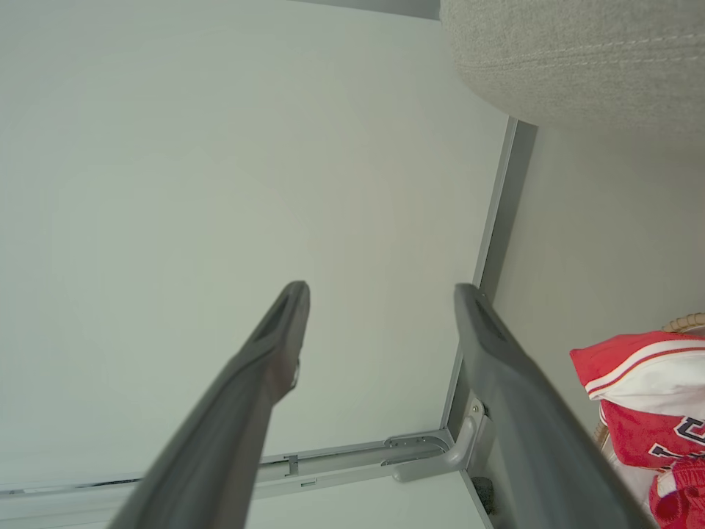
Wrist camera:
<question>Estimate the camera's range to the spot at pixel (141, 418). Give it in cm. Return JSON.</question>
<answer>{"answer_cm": 61.9}</answer>
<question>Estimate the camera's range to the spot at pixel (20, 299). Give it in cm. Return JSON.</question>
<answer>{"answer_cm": 50.1}</answer>
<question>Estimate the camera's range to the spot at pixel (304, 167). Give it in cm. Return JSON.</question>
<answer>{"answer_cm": 46.9}</answer>
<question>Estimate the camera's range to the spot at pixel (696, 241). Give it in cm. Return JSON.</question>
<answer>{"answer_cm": 33.9}</answer>
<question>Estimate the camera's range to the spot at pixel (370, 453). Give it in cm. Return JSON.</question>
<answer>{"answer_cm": 74.9}</answer>
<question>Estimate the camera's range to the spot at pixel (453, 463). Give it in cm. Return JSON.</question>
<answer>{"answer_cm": 71.1}</answer>
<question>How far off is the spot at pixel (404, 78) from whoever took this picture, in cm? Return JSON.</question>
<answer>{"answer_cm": 48.9}</answer>
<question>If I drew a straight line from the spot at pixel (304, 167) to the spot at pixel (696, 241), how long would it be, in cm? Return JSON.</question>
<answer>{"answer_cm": 44.2}</answer>
